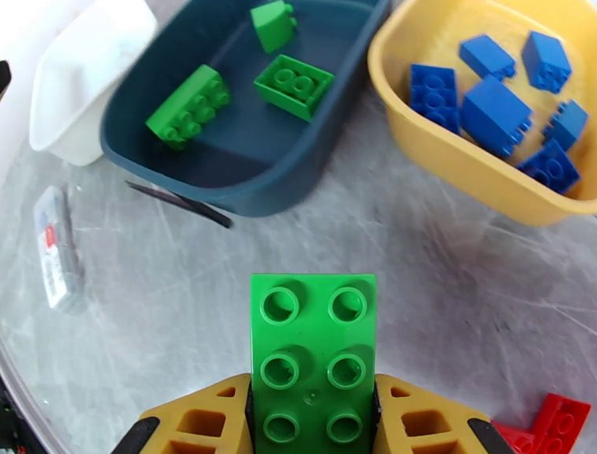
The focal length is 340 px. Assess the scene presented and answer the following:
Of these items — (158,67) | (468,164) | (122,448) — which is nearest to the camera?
(122,448)

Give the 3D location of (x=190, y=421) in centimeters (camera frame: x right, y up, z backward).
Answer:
(-2.6, -4.5, -6.4)

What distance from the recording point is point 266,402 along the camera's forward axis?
0.072 m

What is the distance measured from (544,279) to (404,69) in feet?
0.538

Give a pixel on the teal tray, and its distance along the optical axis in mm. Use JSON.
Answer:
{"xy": [262, 191], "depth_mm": 150}

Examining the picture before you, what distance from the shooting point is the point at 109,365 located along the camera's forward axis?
0.687 feet

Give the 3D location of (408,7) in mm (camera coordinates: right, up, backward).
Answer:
(66, 135, -162)

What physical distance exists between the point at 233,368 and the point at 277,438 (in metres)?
0.131

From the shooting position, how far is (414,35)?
185 millimetres

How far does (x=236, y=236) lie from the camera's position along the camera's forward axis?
215 millimetres

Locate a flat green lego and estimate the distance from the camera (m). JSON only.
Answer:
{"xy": [312, 330], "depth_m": 0.076}

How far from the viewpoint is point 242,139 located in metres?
0.233

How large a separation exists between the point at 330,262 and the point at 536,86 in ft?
0.697

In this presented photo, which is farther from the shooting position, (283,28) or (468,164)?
(283,28)

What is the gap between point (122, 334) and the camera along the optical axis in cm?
21.4

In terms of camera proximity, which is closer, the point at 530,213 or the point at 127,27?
the point at 530,213

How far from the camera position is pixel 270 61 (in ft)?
0.825

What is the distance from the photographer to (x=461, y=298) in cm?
17.3

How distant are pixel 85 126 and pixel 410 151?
0.247m
